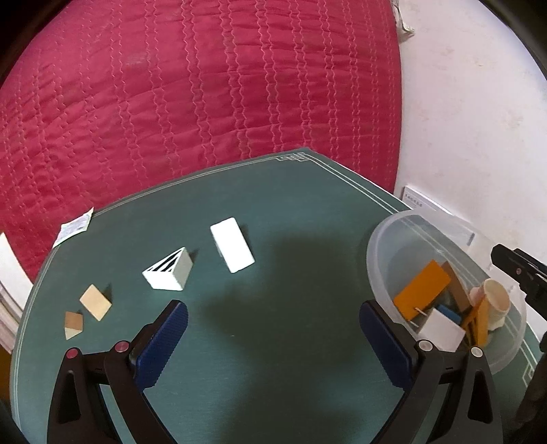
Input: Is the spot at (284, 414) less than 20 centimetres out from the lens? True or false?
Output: true
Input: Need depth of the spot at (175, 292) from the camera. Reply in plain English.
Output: Maybe 21.5 centimetres.
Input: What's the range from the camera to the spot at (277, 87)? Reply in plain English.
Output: Depth: 48.0 centimetres.
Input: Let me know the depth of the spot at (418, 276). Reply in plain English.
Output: The spot at (418, 276) sits about 16.9 centimetres away.
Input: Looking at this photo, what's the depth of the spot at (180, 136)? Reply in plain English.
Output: Close to 46.7 centimetres.
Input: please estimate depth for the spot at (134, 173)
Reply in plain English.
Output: Looks like 45.9 centimetres.
